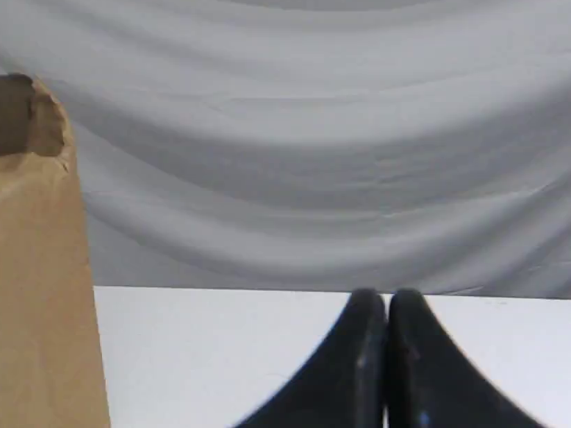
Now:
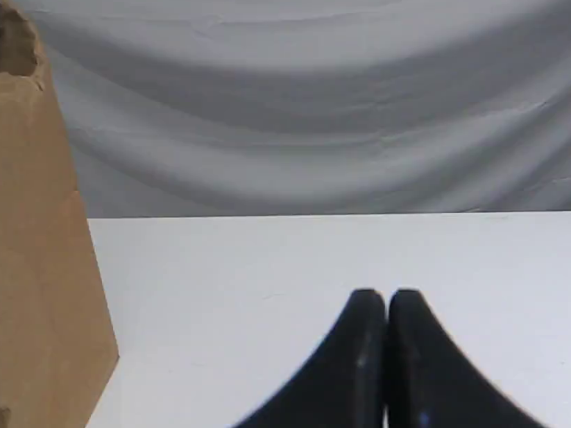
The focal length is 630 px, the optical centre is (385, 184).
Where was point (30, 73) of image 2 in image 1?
[56, 154]
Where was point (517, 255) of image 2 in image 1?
[514, 344]
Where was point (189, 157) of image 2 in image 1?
[192, 225]
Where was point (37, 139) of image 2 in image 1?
[56, 217]
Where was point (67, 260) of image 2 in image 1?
[72, 334]
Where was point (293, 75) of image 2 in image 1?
[300, 150]
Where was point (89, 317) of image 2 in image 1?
[87, 392]
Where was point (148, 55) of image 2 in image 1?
[160, 125]
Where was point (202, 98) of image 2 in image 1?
[210, 168]
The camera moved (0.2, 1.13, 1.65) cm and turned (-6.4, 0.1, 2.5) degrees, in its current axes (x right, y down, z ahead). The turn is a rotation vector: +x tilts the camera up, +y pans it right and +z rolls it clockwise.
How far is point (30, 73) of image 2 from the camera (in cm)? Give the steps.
Same point in image 1: (56, 154)
Lens distortion: small
Without the rotation = (56, 154) rotated by (6.4, -0.1, -2.5) degrees = (49, 97)
Parallax in y = 97 - 73 = 24 px
Pixels from centre = 97 - 184 = -87 px
Depth = (focal length * move down - pixels from centre * move ahead) / parallax = (630 * 1.13 - (-87) * 1.65) / 24 = (711.9 - (-143.55)) / 24 = 855.45 / 24 = 35.6 cm
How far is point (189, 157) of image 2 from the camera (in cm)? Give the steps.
Same point in image 1: (192, 225)
Lens distortion: small
Without the rotation = (192, 225) rotated by (6.4, -0.1, -2.5) degrees = (192, 163)
Parallax in y = 163 - 157 = 6 px, too small to triangulate
Depth by eye ~ 133.0 cm
